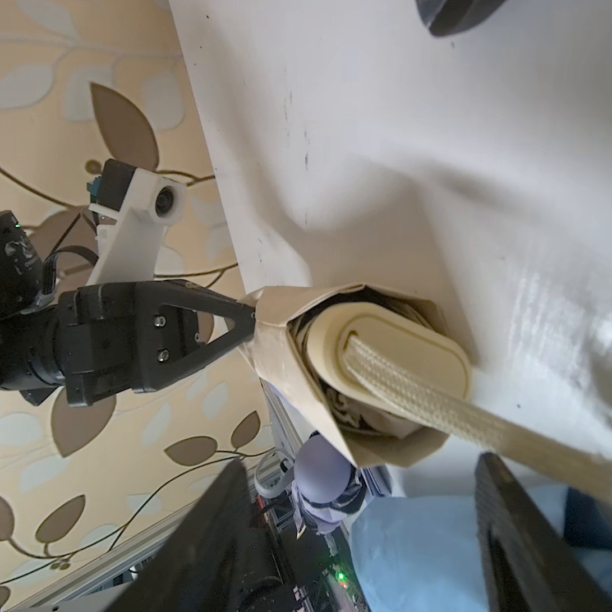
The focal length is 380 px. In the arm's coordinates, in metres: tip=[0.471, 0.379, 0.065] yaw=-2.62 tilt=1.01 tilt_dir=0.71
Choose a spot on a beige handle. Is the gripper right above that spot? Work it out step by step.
Beige handle: at (372, 369)
Where the gripper would land: (500, 383)
Error right in the picture ≈ -0.017 m
Error up in the picture ≈ 0.013 m
Picture right, in the arm's axes = (cos(yaw), sin(yaw)) = (cos(-2.62), sin(-2.62)) = (-0.867, -0.498)
Picture up, in the arm's axes = (-sin(yaw), cos(yaw)) = (0.498, -0.867)
Move = error right × picture right + error up × picture up = -0.017 × (-0.867, -0.498) + 0.013 × (0.498, -0.867) = (0.021, -0.003) m
Goal = tip + move = (0.471, 0.379) + (0.021, -0.003) = (0.492, 0.376) m
Distance to move = √(0.021² + (-0.003)²) = 0.021 m
Lined up (within 0.02 m)? 0.021 ≥ 0.02, so no
